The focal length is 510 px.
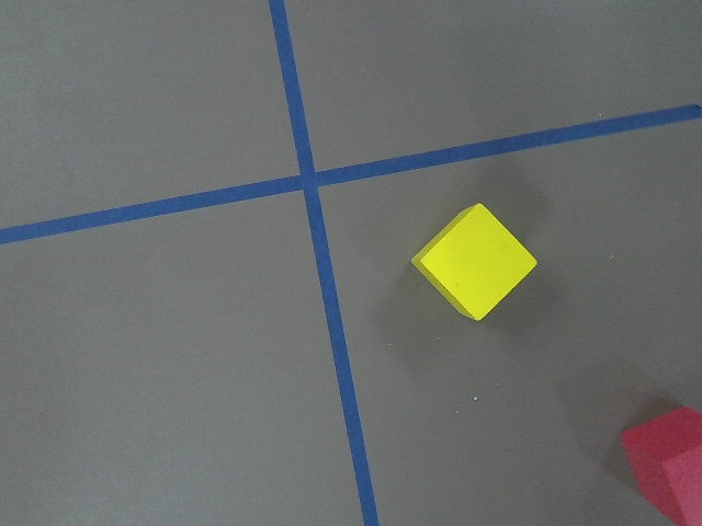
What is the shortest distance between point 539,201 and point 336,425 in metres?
0.204

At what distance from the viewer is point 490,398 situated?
1.133ft

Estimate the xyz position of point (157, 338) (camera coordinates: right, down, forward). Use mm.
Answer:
(-130, 49, 341)

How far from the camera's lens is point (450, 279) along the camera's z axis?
293mm

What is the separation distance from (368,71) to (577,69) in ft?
0.461

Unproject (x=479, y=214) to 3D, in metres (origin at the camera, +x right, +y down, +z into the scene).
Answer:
(0.074, -0.029, 0.293)

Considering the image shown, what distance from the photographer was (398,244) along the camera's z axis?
1.123 feet

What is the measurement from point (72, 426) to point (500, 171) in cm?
33.5

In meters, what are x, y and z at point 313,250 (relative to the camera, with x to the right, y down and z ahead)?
(-0.025, -0.010, 0.341)

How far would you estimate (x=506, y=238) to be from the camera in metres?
0.293

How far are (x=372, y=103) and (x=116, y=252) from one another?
19.7 cm

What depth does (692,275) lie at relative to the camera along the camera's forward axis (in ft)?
1.130

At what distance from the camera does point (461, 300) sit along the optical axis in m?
0.293

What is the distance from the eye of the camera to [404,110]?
340 mm

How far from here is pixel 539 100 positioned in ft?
1.118

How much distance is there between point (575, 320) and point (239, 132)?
10.19 inches

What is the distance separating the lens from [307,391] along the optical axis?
343mm

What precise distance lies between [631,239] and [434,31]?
19.2 centimetres
